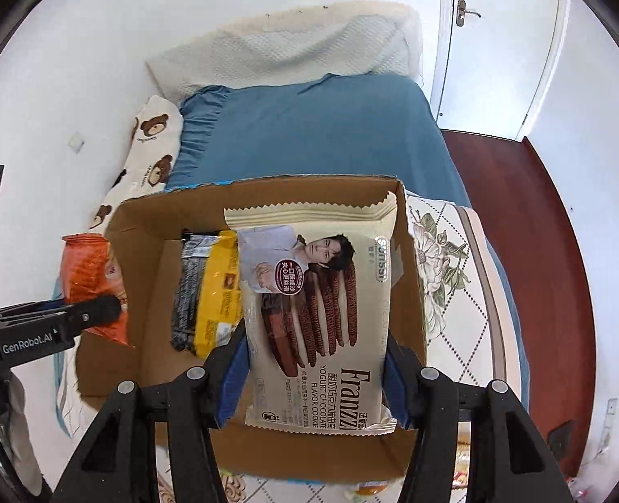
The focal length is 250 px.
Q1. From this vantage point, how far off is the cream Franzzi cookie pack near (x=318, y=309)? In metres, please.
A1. Roughly 0.093 m.

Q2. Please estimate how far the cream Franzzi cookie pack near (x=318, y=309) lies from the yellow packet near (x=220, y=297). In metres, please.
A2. Roughly 0.201 m.

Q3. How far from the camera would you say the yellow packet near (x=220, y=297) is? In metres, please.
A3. Roughly 0.263 m.

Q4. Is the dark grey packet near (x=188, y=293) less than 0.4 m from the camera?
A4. Yes.

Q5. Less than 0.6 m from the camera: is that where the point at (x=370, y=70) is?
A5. No.

